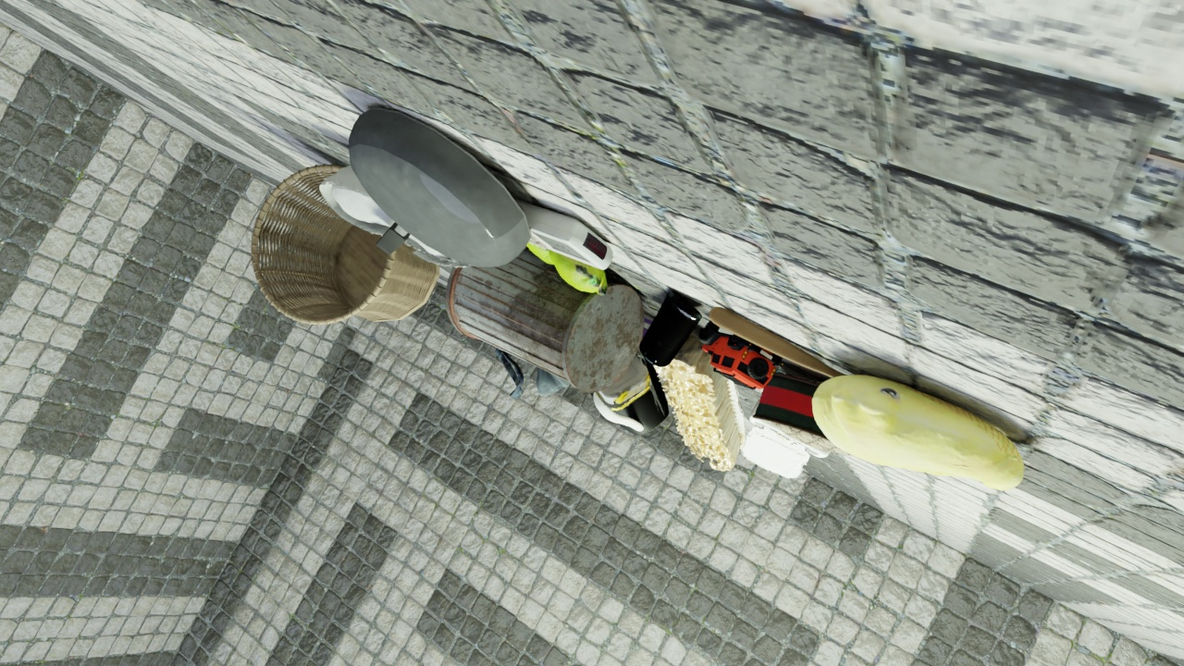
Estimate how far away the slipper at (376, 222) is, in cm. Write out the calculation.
Opposite edges: (339, 169), (451, 267)
True size parallel to the image plane ~ 16.9 cm
Size in the image = sqrt((451 - 339)**2 + (267 - 169)**2) = 149 px
Focal length ~ 850 px
Depth = focal length * true size / size in the image = 850 * 16.9 / 149 = 96.4 cm
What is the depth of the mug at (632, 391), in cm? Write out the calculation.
Opposite edges: (600, 415), (654, 369)
True size parallel to the image plane ~ 8.8 cm
Size in the image = sqrt((654 - 600)**2 + (415 - 369)**2) = 71 px
Depth = focal length * true size / size in the image = 850 * 8.8 / 71 = 105.4 cm
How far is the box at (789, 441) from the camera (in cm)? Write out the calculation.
Opposite edges: (748, 418), (829, 454)
True size parallel to the image plane ~ 11.4 cm
Size in the image = sqrt((829 - 748)**2 + (454 - 418)**2) = 89 px
Depth = focal length * true size / size in the image = 850 * 11.4 / 89 = 108.9 cm
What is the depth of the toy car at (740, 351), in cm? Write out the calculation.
Opposite edges: (699, 335), (773, 374)
True size parallel to the image plane ~ 8.0 cm
Size in the image = sqrt((773 - 699)**2 + (374 - 335)**2) = 84 px
Depth = focal length * true size / size in the image = 850 * 8.0 / 84 = 81.0 cm
